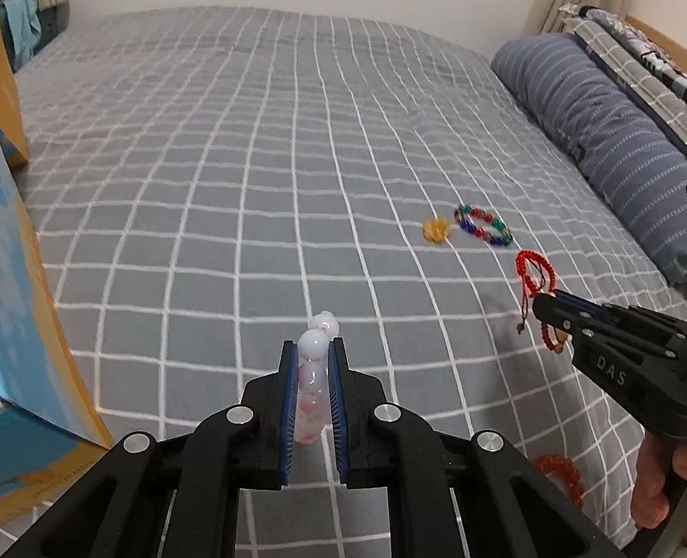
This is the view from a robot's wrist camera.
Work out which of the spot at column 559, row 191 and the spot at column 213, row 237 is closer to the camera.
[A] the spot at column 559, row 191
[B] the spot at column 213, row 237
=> [B] the spot at column 213, row 237
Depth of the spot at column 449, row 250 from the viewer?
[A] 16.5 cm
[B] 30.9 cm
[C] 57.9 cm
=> [B] 30.9 cm
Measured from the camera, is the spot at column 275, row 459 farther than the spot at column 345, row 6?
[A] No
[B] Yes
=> [A] No
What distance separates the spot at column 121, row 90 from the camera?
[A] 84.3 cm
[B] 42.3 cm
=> [B] 42.3 cm
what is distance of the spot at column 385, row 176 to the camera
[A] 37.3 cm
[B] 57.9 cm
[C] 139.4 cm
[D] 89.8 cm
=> [A] 37.3 cm
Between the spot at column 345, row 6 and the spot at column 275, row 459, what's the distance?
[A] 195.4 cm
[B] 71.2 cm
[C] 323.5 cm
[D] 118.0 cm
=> [D] 118.0 cm
